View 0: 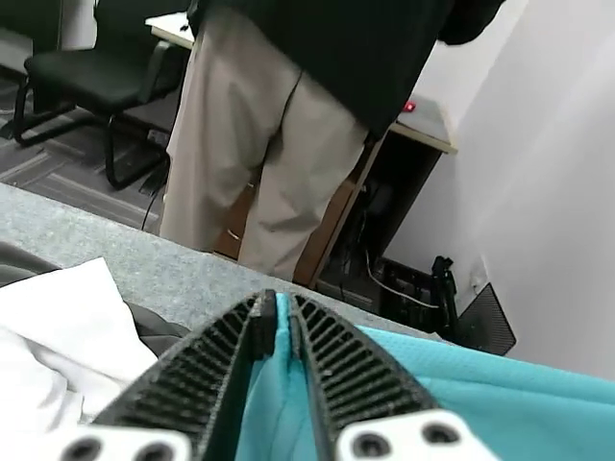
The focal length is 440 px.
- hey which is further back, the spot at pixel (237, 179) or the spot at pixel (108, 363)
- the spot at pixel (237, 179)
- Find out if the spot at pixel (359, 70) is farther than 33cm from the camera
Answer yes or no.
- yes
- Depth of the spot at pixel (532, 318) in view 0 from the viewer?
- 111.1cm
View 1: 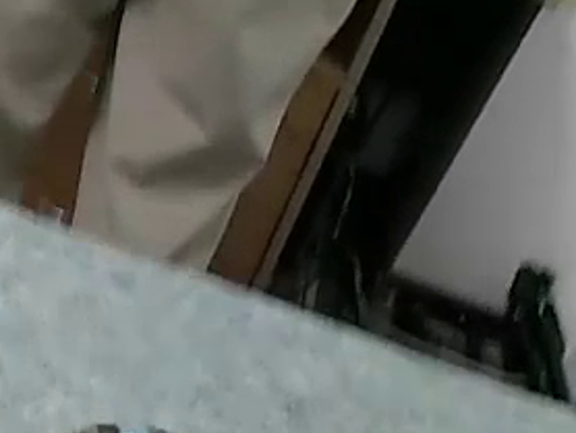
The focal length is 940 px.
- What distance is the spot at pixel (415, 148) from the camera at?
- 155.6cm
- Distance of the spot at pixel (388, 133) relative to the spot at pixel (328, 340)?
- 112.9cm
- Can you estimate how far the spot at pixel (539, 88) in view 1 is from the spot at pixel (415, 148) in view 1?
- 20.0cm
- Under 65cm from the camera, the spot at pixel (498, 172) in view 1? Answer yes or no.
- no
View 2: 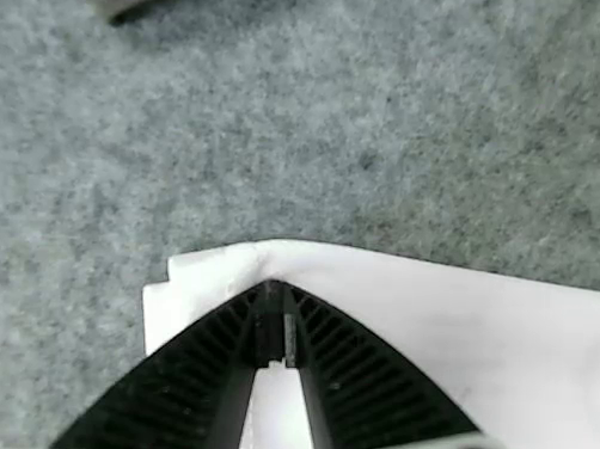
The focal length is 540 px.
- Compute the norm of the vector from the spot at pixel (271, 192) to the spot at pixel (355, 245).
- 2.2cm
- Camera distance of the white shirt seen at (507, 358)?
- 12.7cm
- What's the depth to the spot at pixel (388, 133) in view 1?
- 155.9cm
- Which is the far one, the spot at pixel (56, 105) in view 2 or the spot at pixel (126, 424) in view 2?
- the spot at pixel (56, 105) in view 2
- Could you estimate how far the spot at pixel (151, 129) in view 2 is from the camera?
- 11.4cm
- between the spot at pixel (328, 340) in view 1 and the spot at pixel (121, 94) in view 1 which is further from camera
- the spot at pixel (121, 94) in view 1
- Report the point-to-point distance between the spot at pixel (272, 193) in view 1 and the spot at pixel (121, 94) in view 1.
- 40.8cm
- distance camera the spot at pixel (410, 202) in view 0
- 159.4cm
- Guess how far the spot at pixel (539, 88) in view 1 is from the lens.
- 152.9cm
